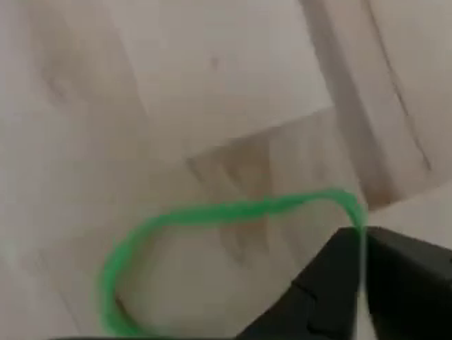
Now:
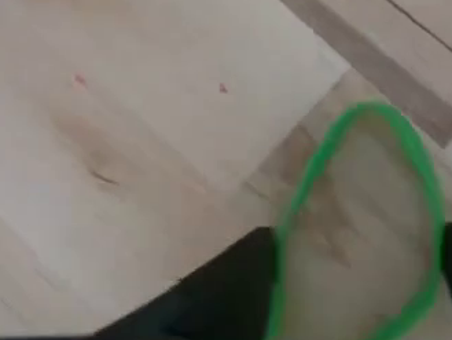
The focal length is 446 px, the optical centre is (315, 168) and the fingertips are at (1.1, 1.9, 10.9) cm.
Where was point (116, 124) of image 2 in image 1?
[93, 47]
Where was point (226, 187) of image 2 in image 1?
[171, 157]
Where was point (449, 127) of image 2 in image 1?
[382, 197]
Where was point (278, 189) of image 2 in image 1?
[219, 181]
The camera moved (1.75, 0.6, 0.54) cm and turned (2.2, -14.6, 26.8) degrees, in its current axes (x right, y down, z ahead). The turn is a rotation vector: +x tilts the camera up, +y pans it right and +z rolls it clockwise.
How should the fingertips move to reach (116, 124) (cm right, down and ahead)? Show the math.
Match in image 1: (93, 47)
Lens distortion: small
With the camera's turn undone = (93, 47) rotated by (-2.2, 14.6, -26.8) degrees = (196, 152)
Shift in x = 196 - 116 = 80 px
Pixels from centre = 196 - 315 = -119 px
Depth = (focal length · move right - pixels from centre · move ahead) / shift = (446 · 1.75 - (-119) · 0.54) / 80 = (780.5 - (-64.26)) / 80 = 844.76 / 80 = 10.6 cm
Right of the camera = (x - centre x) · depth / focal length = (116 - 315) · 10.6 / 446 = -4.7 cm
Down from the camera = (y - centre y) · depth / focal length = (124 - 168) · 10.6 / 446 = -1.0 cm
From the fingertips = (right, down, depth) - fingertips = (-4.7, -1.0, 10.6) - (1.1, 1.9, 10.9) = (-5.8, -2.9, -0.3) cm
Would closing now pinch that exact spot? no
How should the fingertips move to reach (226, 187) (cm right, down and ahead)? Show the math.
Match in image 1: (171, 157)
Lens distortion: small
With the camera's turn undone = (171, 157) rotated by (-2.2, 14.6, -26.8) degrees = (299, 211)
Shift in x = 299 - 226 = 73 px
Pixels from centre = 299 - 315 = -16 px
Depth = (focal length · move right - pixels from centre · move ahead) / shift = (446 · 1.75 - (-16) · 0.54) / 73 = (780.5 - (-8.64)) / 73 = 789.14 / 73 = 10.8 cm
Right of the camera = (x - centre x) · depth / focal length = (226 - 315) · 10.8 / 446 = -2.2 cm
Down from the camera = (y - centre y) · depth / focal length = (187 - 168) · 10.8 / 446 = 0.5 cm
From the fingertips = (right, down, depth) - fingertips = (-2.2, 0.5, 10.8) - (1.1, 1.9, 10.9) = (-3.3, -1.4, -0.1) cm
Would closing now pinch that exact spot? maybe
